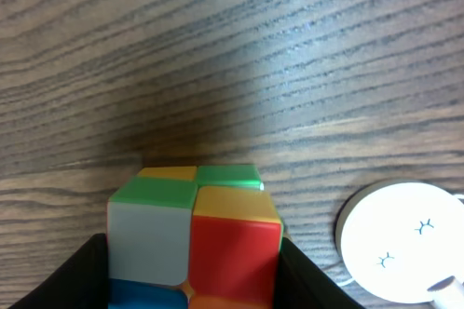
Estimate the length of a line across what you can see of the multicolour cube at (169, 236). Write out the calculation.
Physical size ~ 4.8 cm
Edges: (107, 236), (280, 236)
Size in the image = 280 - 107 = 173 px
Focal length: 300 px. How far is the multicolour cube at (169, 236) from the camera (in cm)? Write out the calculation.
Depth = focal length * physical size / size in the image = 300 * 4.8 / 173 = 8.3 cm
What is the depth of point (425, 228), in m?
0.117
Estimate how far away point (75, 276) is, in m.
0.069
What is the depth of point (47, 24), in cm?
12.8
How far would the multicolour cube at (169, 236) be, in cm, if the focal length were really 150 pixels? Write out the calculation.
Depth = focal length * physical size / size in the image = 150 * 4.8 / 173 = 4.2 cm
